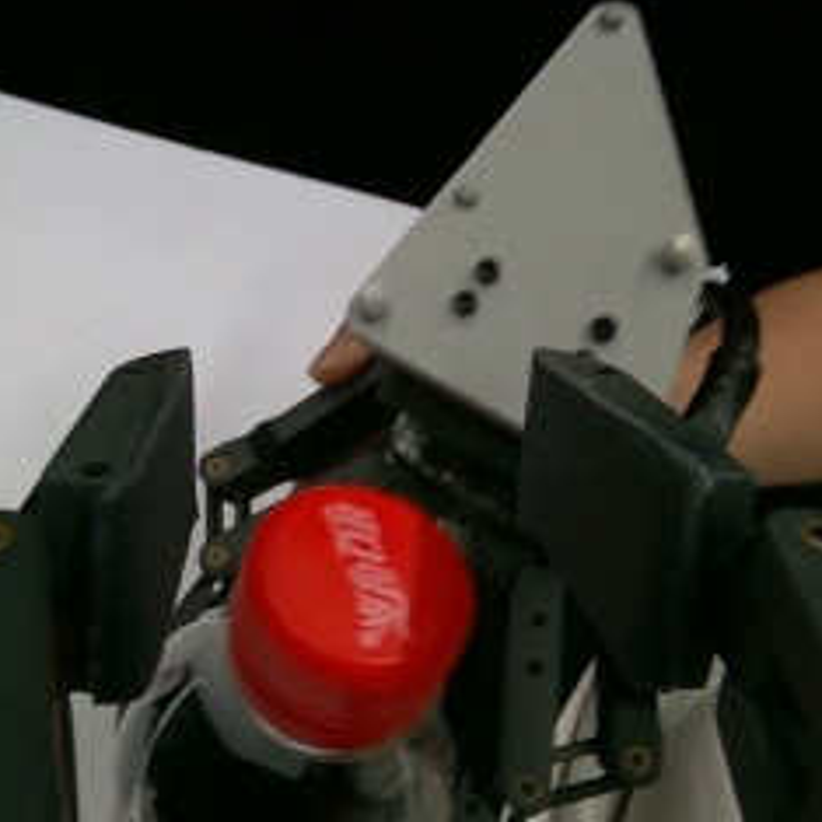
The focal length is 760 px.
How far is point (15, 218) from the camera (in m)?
0.424
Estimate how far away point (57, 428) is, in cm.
33.9
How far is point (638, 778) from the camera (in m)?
0.153
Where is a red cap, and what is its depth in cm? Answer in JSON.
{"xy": [355, 596], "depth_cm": 9.9}
